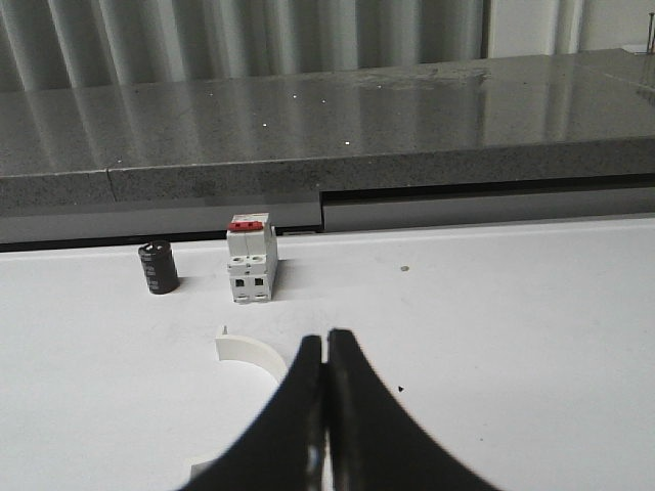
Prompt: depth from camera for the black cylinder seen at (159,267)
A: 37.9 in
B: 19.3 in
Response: B

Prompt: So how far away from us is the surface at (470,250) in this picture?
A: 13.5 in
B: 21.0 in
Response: B

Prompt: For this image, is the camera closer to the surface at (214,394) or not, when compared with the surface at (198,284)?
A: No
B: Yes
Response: B

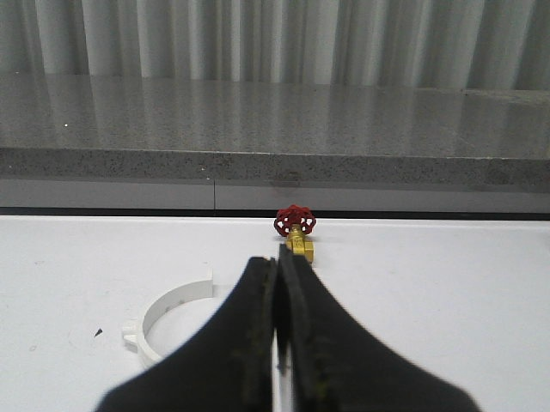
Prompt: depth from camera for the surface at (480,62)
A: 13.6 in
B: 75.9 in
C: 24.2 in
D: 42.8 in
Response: D

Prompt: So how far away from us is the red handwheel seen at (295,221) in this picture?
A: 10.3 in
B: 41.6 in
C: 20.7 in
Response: C

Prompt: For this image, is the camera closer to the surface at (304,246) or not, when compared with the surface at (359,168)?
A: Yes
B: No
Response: A

